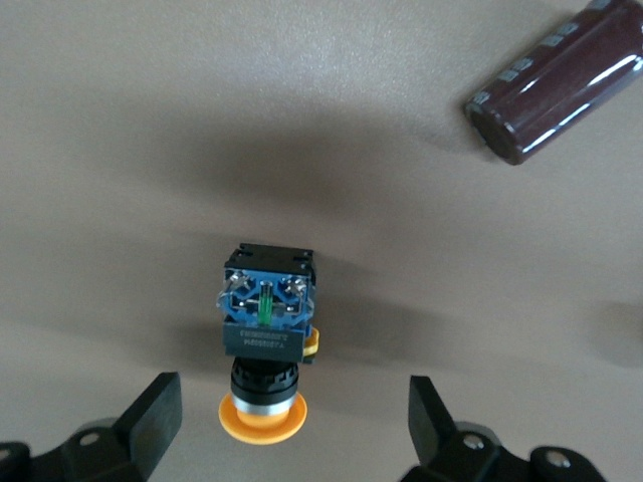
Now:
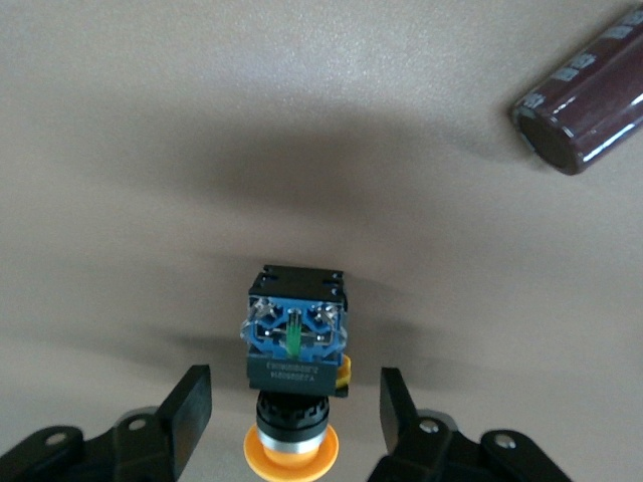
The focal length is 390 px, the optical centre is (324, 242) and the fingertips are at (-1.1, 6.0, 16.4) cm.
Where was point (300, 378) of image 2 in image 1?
[271, 345]
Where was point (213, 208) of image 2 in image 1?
[194, 191]
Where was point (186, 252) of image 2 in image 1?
[169, 233]
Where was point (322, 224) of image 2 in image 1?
[294, 207]
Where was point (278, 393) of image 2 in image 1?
[251, 359]
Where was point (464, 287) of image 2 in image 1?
[424, 267]
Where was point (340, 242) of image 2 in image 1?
[311, 225]
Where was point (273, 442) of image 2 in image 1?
[246, 405]
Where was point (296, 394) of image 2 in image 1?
[267, 360]
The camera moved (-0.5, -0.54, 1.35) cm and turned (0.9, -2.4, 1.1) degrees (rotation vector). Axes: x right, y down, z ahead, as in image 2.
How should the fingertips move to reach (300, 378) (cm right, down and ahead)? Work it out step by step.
In image 1: (271, 345)
Lens distortion: small
Corrected for the turn = (271, 345) rotated by (-0.9, 2.4, -1.1) degrees = (289, 352)
Shift in y = 352 - 378 = -26 px
Pixels from centre = 352 - 242 = 110 px
Depth = (focal length × move down - pixels from centre × move ahead) / shift = (390 × (-0.54) - 110 × 1.35) / (-26) = (-210.6 - 148.5) / (-26) = -359.1 / (-26) = 13.8 cm
Right of the camera = (x - centre x) × depth / focal length = (300 - 324) × 13.8 / 390 = -0.8 cm
Down from the camera = (y - centre y) × depth / focal length = (378 - 242) × 13.8 / 390 = 4.8 cm
Offset = (right, down, depth) - fingertips = (-0.8, 4.8, 13.8) - (-1.1, 6.0, 16.4) = (0.3, -1.2, -2.6) cm
If I closed now, would that point be between the fingertips? maybe
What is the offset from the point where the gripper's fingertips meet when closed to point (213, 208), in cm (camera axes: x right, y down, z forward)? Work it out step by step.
In image 1: (194, 191)
Lens distortion: small
Corrected for the turn = (194, 191) rotated by (-0.9, 2.4, -1.1) degrees = (211, 200)
Shift in y = 200 - 208 = -8 px, too small to triangulate
Depth ≈ 14.8 cm
Right of the camera = (x - centre x) × depth / focal length = (213 - 324) × 14.8 / 390 = -4.2 cm
Down from the camera = (y - centre y) × depth / focal length = (208 - 242) × 14.8 / 390 = -1.3 cm
Offset = (right, down, depth) - fingertips = (-4.2, -1.3, 14.8) - (-1.1, 6.0, 16.4) = (-3.1, -7.3, -1.6) cm
If I closed now, would that point be between the fingertips? no
